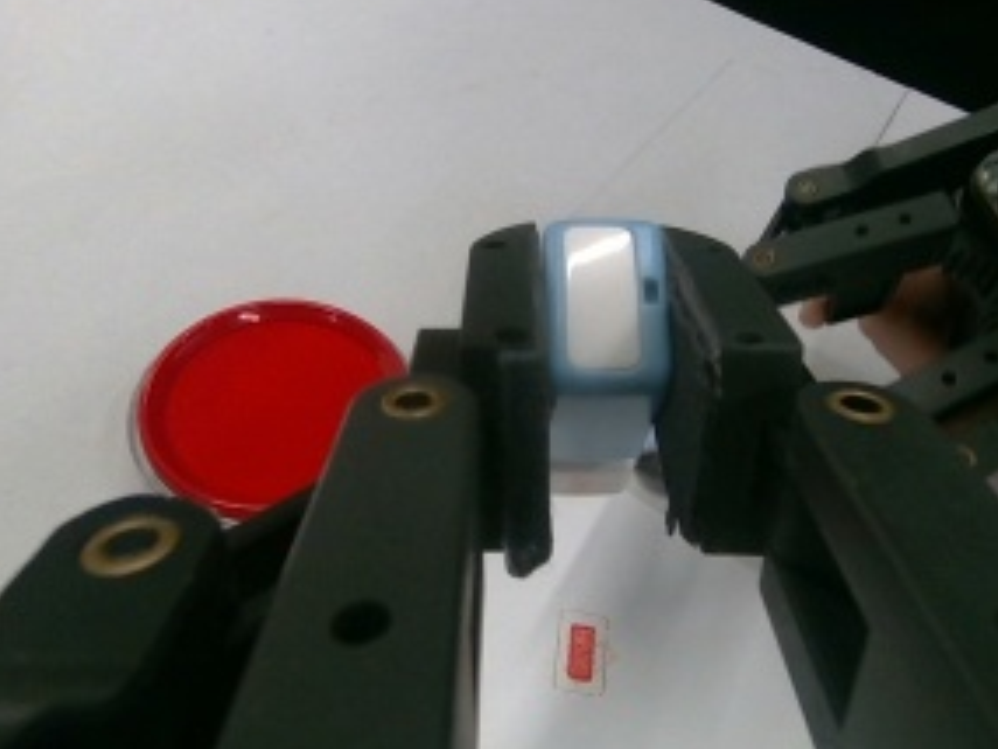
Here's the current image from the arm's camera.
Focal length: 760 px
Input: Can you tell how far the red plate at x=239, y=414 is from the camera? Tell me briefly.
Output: 21.3 cm or so.
